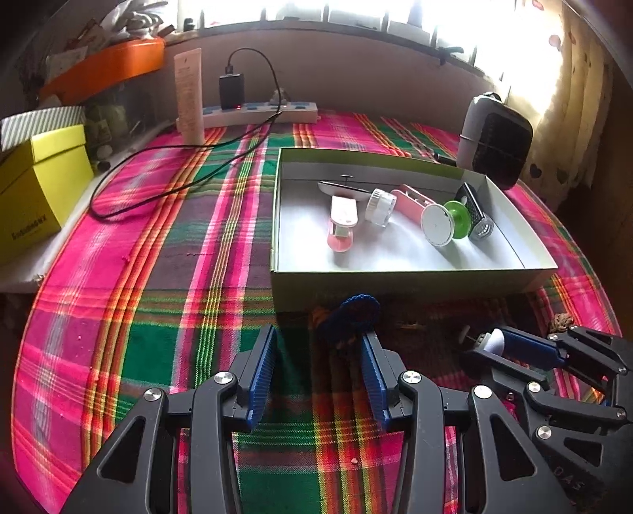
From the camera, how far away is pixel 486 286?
13.7cm

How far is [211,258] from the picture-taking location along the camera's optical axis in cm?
15.8

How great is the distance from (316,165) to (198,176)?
128 millimetres

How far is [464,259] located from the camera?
177 mm

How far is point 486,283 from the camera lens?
0.437 ft

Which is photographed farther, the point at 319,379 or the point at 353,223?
the point at 353,223

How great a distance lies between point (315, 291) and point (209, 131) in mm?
366

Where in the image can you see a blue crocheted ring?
(356,316)

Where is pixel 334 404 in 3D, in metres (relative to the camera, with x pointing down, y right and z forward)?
(0.067, 0.009, 0.106)

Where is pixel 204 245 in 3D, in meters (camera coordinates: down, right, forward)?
(-0.017, -0.082, 0.166)

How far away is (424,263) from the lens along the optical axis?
169 millimetres

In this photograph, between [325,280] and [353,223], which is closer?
[325,280]

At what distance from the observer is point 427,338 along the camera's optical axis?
0.434 ft

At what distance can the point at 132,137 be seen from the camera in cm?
32.3

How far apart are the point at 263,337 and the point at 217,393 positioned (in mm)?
41

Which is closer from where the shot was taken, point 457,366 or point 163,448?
point 163,448

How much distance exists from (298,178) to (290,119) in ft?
0.690

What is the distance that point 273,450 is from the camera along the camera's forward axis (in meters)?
0.089
